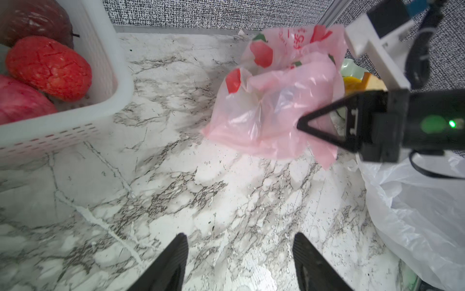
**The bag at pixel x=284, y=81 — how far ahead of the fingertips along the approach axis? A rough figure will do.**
0.15 m

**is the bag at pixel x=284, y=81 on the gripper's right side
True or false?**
true

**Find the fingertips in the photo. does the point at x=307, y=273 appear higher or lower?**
lower

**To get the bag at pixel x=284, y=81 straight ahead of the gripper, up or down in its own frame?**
up

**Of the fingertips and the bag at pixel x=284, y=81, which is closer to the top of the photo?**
the bag at pixel x=284, y=81

